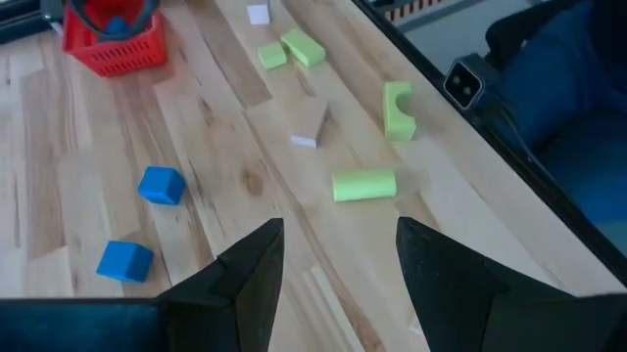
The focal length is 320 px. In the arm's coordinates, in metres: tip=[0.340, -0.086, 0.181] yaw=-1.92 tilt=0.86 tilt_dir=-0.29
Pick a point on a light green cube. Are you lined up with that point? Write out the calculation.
Light green cube: at (306, 49)
Where the gripper would land if lowered vertically: (343, 309)
Gap right in the picture ≈ -0.037 m
Gap up in the picture ≈ 0.318 m
Picture right, in the arm's axes = (cos(yaw), sin(yaw)) = (cos(-1.92), sin(-1.92)) = (-0.342, -0.940)
Picture up, in the arm's axes = (-sin(yaw), cos(yaw)) = (0.940, -0.342)
Move = gap right * picture right + gap up * picture up = -0.037 * (-0.342, -0.940) + 0.318 * (0.940, -0.342) = (0.312, -0.074) m
Goal = tip + move = (0.340, -0.086) + (0.312, -0.074) = (0.652, -0.160) m
Distance to move = sqrt(0.312^2 + (-0.074)^2) = 0.321 m
Lined up (within 0.02 m)? 0.321 >= 0.02, so no
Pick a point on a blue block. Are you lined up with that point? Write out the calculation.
Blue block: at (162, 185)
Where the gripper would land if lowered vertically: (343, 309)
Gap right in the picture ≈ -0.176 m
Gap up in the picture ≈ 0.112 m
Picture right, in the arm's axes = (cos(yaw), sin(yaw)) = (cos(-1.92), sin(-1.92)) = (-0.342, -0.940)
Picture up, in the arm's axes = (-sin(yaw), cos(yaw)) = (0.940, -0.342)
Move = gap right * picture right + gap up * picture up = -0.176 * (-0.342, -0.940) + 0.112 * (0.940, -0.342) = (0.165, 0.127) m
Goal = tip + move = (0.340, -0.086) + (0.165, 0.127) = (0.505, 0.041) m
Distance to move = sqrt(0.165^2 + 0.127^2) = 0.208 m
Lined up (within 0.02 m)? 0.208 >= 0.02, so no
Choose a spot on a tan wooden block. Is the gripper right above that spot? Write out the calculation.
Tan wooden block: at (310, 110)
Where the gripper would land if lowered vertically: (343, 309)
Gap right in the picture ≈ -0.030 m
Gap up in the picture ≈ 0.215 m
Picture right, in the arm's axes = (cos(yaw), sin(yaw)) = (cos(-1.92), sin(-1.92)) = (-0.342, -0.940)
Picture up, in the arm's axes = (-sin(yaw), cos(yaw)) = (0.940, -0.342)
Move = gap right * picture right + gap up * picture up = -0.030 * (-0.342, -0.940) + 0.215 * (0.940, -0.342) = (0.212, -0.045) m
Goal = tip + move = (0.340, -0.086) + (0.212, -0.045) = (0.552, -0.131) m
Distance to move = sqrt(0.212^2 + (-0.045)^2) = 0.217 m
Lined up (within 0.02 m)? 0.217 >= 0.02, so no
